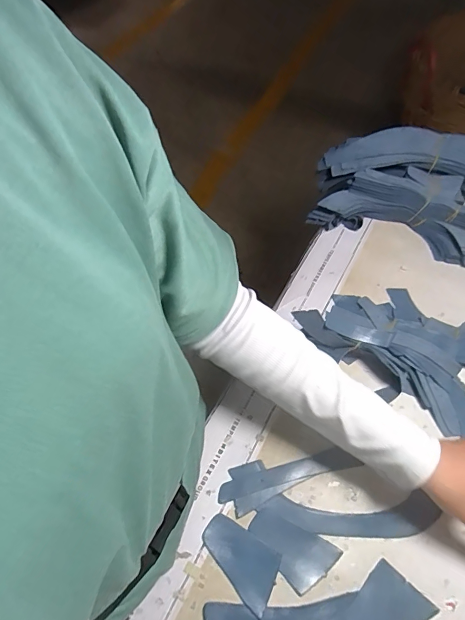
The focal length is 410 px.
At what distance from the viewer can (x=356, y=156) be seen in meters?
0.610

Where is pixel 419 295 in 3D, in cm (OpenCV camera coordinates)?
(25.6, -2.1, 53.5)

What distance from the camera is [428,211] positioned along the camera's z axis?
1.825 ft

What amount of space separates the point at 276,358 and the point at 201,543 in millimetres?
202

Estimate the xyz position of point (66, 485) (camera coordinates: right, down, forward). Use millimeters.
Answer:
(-75, 80, 197)

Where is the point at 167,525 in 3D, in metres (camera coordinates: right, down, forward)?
(-0.051, 0.173, 0.341)

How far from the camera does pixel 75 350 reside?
191 mm

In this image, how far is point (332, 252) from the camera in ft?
1.925

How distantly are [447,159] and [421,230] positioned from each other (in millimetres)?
115

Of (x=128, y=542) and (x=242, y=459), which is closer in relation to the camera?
(x=128, y=542)

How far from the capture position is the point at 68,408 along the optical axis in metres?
0.192

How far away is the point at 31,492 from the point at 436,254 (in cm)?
56.2

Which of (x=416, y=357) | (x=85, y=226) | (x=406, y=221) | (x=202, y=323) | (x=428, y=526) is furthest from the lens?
(x=406, y=221)

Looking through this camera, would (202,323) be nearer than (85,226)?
No

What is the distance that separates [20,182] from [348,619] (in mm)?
436

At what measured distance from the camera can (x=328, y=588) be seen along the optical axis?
0.388 meters

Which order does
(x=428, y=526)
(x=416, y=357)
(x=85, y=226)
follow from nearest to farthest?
1. (x=85, y=226)
2. (x=428, y=526)
3. (x=416, y=357)

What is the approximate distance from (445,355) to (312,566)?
26.9 cm

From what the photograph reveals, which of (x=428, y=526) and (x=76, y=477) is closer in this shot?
(x=76, y=477)

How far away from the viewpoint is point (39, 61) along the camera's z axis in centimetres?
18.6

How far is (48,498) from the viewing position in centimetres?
18.9

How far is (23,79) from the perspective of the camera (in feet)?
0.597

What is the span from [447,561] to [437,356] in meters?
0.205
